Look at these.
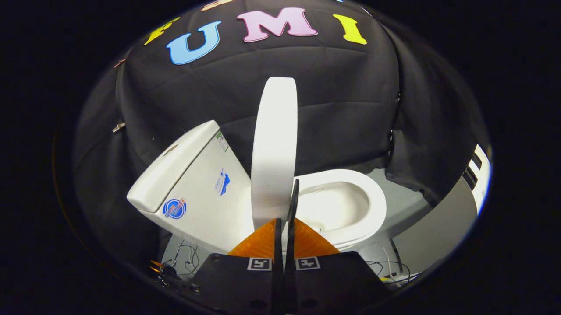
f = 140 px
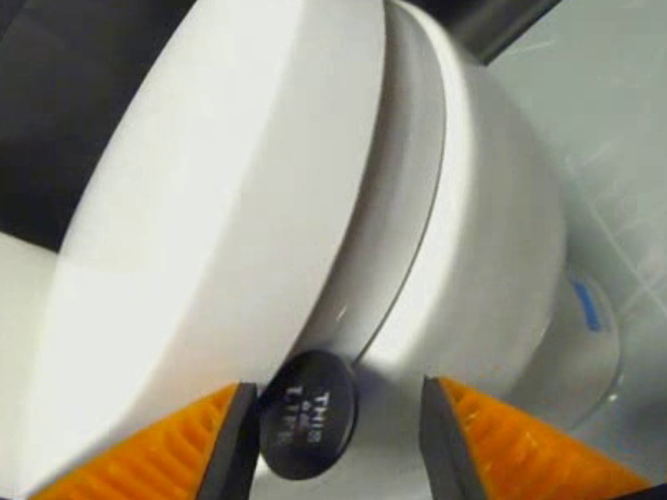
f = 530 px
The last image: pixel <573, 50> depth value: 782 mm
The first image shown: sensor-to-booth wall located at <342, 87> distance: 664 mm
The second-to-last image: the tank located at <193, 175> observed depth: 287 mm
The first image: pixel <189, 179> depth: 275 mm
